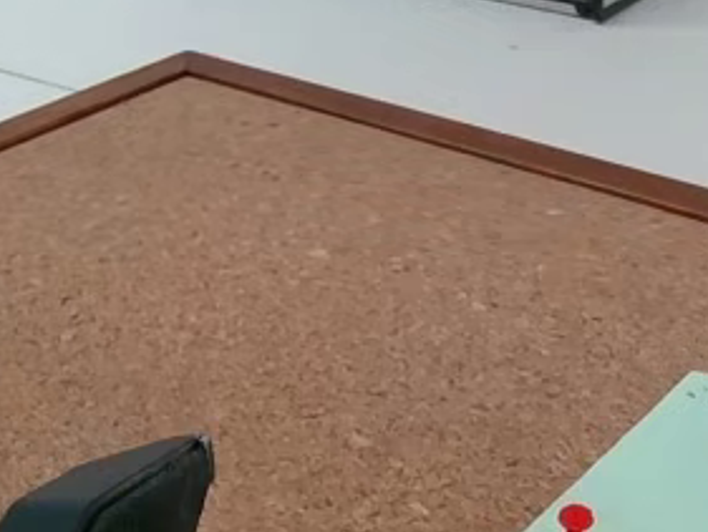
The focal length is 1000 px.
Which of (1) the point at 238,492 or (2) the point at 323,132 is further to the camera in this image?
(2) the point at 323,132

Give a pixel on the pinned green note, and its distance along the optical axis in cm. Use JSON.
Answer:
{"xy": [704, 518], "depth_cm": 19.1}

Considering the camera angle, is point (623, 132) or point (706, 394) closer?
point (706, 394)

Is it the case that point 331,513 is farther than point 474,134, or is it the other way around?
point 474,134

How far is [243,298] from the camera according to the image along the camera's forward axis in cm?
27.2

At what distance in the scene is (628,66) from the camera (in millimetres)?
439

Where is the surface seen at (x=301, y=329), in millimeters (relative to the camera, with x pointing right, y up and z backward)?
(-13, -17, -258)

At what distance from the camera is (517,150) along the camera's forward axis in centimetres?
34.2

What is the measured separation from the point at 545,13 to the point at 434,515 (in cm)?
36.5

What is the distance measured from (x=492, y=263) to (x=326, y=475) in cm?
9.7

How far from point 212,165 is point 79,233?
0.057 m

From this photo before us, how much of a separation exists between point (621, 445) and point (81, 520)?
0.523 feet

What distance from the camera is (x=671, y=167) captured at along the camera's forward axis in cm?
34.4

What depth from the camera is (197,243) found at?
300 mm

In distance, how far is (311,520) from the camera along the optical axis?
198 mm

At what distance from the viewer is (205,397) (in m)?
0.236

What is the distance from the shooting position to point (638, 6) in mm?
510

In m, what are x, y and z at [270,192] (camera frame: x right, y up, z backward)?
(-0.026, 0.023, -0.327)
